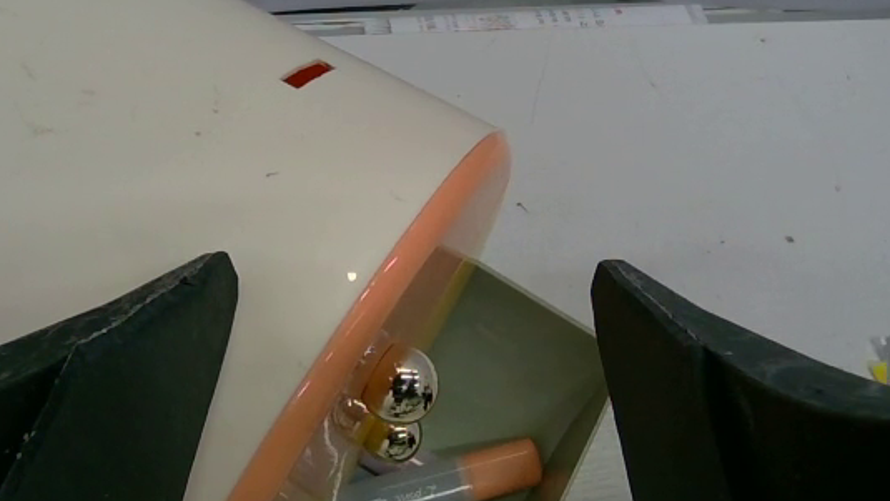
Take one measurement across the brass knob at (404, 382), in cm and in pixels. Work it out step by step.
Actual size ≈ 2.1 cm
Opposite edges: (387, 419), (420, 352)
Size in pixels = √((420 − 387)² + (419 − 352)²) = 75 px
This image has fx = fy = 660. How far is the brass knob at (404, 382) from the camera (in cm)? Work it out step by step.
Depth = focal length × actual size ÷ size in pixels = 660 × 2.1 ÷ 75 = 18.5 cm
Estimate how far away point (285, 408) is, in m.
0.141
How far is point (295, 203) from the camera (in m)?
0.165
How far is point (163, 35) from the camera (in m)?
0.194
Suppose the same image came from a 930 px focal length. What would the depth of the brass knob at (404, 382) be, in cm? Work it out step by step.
Depth = focal length × actual size ÷ size in pixels = 930 × 2.1 ÷ 75 = 26.0 cm
